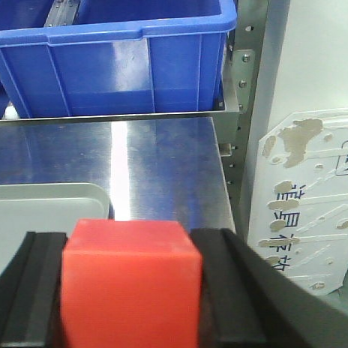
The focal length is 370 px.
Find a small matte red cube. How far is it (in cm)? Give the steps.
Position in the image: (128, 269)
Endpoints: (62, 283), (201, 283)
Apparent size = 201 - 62 = 139 px
Actual size ≈ 3.3 cm
Depth = focal length * actual size / apparent size = 370 * 3.3 / 139 = 8.8 cm
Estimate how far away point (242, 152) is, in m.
0.79
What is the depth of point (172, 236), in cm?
10.1
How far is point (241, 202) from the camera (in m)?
0.99
